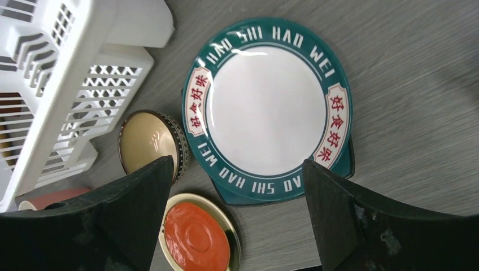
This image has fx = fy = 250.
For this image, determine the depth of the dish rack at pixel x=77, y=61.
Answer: About 23.4 centimeters
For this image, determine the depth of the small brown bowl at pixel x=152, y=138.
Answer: About 34.3 centimeters
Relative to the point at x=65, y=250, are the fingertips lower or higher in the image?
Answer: Higher
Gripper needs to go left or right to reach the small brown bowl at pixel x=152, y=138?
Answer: Left
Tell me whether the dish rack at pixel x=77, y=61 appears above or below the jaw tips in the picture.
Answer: Above
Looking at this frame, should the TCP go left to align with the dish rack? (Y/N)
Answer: Y
